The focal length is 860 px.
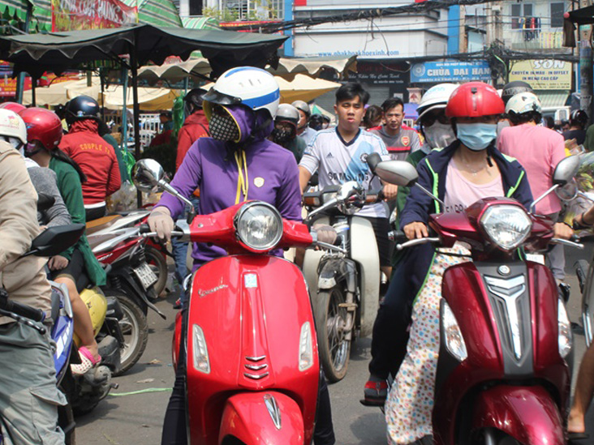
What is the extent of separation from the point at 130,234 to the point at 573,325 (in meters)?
3.89

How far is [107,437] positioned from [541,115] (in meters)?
4.83

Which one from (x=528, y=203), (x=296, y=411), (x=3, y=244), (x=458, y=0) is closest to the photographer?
(x=3, y=244)

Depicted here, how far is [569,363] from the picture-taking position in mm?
3292

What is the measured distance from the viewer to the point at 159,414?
204 inches

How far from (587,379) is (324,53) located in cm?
4513

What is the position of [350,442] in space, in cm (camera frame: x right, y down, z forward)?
(29, 120, 465)

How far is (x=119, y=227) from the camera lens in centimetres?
636

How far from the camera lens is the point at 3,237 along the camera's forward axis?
271 centimetres

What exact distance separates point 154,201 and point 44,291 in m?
7.25

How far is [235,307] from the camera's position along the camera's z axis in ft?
10.8

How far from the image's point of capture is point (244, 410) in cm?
308

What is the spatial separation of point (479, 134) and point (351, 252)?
227 cm

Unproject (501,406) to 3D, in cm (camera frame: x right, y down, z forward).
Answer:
(73, 66, 308)

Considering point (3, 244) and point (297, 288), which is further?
point (297, 288)

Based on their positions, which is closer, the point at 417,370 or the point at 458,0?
the point at 417,370

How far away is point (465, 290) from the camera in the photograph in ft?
10.8

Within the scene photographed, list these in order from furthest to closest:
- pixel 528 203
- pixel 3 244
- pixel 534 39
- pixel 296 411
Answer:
1. pixel 534 39
2. pixel 528 203
3. pixel 296 411
4. pixel 3 244

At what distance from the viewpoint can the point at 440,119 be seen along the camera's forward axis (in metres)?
4.89

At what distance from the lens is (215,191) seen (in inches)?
152

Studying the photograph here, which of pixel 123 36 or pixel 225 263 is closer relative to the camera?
pixel 225 263

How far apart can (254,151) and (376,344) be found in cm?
111

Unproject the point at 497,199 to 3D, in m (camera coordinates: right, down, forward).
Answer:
(0.75, -0.09, 3.24)
